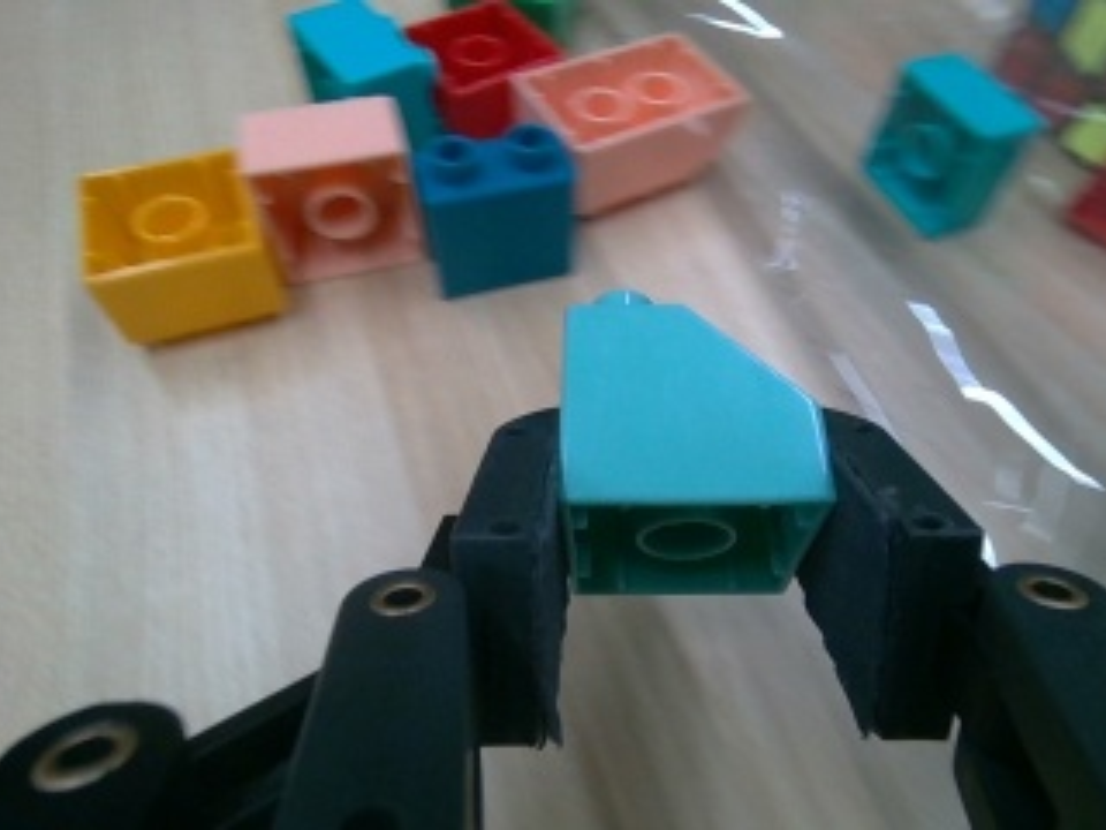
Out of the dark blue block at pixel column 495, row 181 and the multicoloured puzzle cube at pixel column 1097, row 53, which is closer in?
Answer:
The dark blue block.
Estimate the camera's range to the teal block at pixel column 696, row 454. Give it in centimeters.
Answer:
7.4 cm.
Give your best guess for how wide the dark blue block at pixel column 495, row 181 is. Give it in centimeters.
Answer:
3.0 cm.
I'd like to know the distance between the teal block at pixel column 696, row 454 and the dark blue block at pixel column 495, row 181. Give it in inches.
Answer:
3.9 in.
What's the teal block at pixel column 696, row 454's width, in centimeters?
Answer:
2.6 cm.
